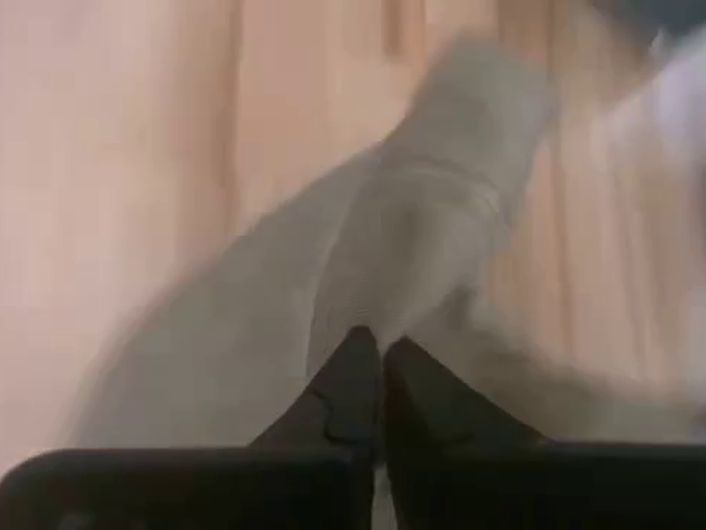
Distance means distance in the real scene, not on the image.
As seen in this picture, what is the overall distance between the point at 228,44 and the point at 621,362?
242mm

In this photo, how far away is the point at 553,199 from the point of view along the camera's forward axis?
0.247m

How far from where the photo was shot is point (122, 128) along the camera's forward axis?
196mm

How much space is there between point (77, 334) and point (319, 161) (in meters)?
0.123

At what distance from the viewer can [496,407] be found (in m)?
0.070

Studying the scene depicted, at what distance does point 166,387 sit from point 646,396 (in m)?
0.227

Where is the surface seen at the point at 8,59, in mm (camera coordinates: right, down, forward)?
(-141, -84, 189)

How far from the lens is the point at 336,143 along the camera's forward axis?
8.68 inches

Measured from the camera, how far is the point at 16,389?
17.0cm

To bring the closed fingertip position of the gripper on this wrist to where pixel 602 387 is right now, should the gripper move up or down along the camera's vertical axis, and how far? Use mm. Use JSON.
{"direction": "down", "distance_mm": 40}

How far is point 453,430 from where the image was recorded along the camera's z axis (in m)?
0.063

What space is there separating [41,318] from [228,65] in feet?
0.433

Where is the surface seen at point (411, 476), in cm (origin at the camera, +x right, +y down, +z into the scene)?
(0.9, 3.3, 7.4)

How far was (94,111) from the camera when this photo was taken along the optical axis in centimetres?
19.4

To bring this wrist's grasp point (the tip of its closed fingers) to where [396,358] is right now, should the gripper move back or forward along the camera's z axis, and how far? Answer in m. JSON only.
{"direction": "back", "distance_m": 0.021}

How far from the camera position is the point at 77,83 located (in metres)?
0.194

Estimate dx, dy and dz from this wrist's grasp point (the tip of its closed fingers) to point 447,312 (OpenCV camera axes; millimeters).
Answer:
(37, 3, 111)

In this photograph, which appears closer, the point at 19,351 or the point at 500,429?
the point at 500,429

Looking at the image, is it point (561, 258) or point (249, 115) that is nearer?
point (249, 115)

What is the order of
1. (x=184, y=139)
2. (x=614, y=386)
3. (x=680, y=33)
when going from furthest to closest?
(x=680, y=33)
(x=614, y=386)
(x=184, y=139)

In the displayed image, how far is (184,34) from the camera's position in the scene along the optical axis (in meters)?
0.210

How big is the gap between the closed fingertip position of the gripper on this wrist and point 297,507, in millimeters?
74

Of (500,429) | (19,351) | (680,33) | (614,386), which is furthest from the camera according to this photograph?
(680,33)

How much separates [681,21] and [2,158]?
0.355 metres

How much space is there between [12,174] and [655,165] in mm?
313

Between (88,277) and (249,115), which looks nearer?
(88,277)

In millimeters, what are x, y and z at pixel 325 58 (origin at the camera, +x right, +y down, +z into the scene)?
(-13, -98, 227)
